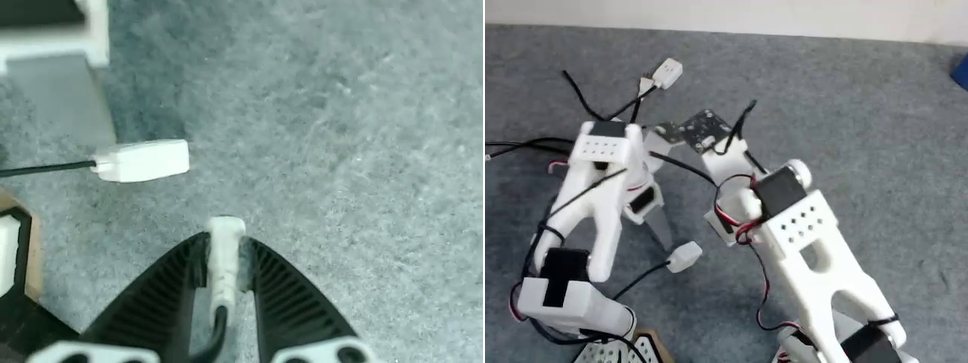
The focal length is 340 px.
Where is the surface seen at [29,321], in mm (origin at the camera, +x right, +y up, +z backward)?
(-153, -97, -235)

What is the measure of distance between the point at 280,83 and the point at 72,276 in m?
0.20

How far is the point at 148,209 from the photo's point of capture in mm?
235

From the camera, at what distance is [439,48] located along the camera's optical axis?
223 mm

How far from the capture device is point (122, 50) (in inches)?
8.50

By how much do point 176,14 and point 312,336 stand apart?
0.662 feet

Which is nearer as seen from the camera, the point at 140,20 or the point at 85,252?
the point at 140,20

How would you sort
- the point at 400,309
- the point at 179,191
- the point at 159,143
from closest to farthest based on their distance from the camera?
the point at 159,143, the point at 179,191, the point at 400,309

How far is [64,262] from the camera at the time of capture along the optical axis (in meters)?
0.24

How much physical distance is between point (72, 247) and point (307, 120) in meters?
0.18

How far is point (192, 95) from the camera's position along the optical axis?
8.75 inches

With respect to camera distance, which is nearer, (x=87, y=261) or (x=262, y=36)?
(x=262, y=36)

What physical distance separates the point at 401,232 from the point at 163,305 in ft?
0.66

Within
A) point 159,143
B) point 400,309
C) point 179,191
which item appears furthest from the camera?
point 400,309

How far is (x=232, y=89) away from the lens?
0.22 metres

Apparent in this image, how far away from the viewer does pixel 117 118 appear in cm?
22.3

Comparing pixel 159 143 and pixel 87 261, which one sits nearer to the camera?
pixel 159 143

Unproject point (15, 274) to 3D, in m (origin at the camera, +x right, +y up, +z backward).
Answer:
(-0.160, -0.063, -0.232)

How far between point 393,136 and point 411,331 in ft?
0.49

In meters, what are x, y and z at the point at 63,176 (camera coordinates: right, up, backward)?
(-0.125, 0.003, -0.229)

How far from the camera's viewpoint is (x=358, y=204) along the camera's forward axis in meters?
0.24

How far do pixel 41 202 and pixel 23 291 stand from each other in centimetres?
6.7

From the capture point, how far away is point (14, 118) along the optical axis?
22.1 centimetres
